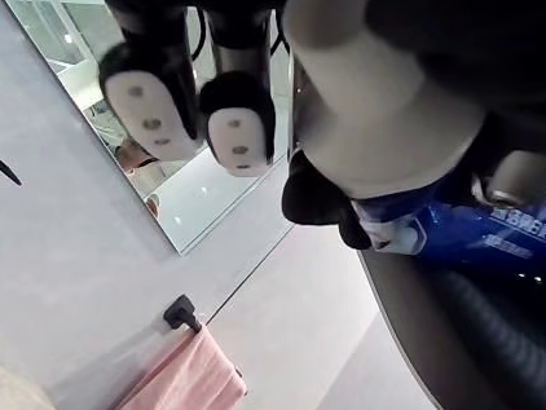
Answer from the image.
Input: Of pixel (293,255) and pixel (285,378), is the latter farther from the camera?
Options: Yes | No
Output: Yes
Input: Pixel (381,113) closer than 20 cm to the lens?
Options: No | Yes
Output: Yes
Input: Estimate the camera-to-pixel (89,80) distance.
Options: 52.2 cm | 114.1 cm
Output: 52.2 cm
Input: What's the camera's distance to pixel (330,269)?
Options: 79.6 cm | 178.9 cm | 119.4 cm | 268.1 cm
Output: 119.4 cm
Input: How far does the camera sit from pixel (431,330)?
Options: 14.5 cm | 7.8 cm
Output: 14.5 cm
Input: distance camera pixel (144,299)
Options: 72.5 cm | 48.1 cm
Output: 72.5 cm
